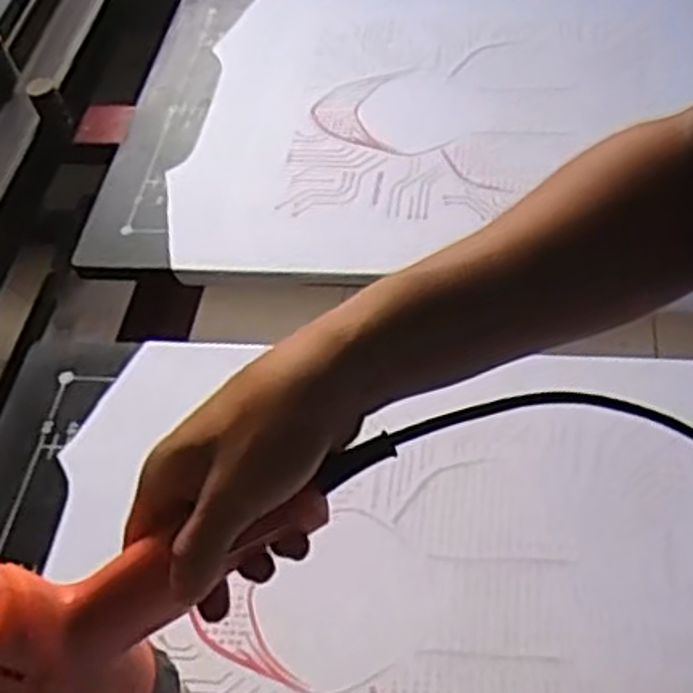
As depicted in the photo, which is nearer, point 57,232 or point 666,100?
point 666,100

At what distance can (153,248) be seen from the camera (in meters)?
0.82

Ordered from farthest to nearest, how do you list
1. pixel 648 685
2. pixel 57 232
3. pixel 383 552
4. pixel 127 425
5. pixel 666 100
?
1. pixel 57 232
2. pixel 666 100
3. pixel 127 425
4. pixel 383 552
5. pixel 648 685

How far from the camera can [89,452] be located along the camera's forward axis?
0.72 m

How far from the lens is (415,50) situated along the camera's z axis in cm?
93.6

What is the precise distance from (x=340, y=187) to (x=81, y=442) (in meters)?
0.31

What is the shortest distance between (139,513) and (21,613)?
0.06 meters

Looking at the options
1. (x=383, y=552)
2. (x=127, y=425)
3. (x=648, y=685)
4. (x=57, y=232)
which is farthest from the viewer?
(x=57, y=232)

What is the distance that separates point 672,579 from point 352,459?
267 millimetres

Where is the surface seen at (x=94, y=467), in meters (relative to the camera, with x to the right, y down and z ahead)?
(-0.188, 0.090, 0.726)

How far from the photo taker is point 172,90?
966mm

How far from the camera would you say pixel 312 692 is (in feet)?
1.89

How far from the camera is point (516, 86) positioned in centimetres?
90.4

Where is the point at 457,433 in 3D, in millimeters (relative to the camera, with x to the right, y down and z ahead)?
(81, 63, 665)

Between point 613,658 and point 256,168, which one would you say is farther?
point 256,168

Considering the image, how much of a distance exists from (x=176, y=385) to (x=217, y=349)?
0.04 meters

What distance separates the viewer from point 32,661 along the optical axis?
0.41m

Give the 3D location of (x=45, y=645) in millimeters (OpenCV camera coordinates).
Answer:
(-125, 126, 410)

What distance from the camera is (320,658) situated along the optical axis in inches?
23.16

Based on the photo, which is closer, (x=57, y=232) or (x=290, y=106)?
(x=290, y=106)

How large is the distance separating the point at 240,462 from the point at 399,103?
59.8 cm

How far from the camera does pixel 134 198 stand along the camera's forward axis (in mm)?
875

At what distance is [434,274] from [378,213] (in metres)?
0.40
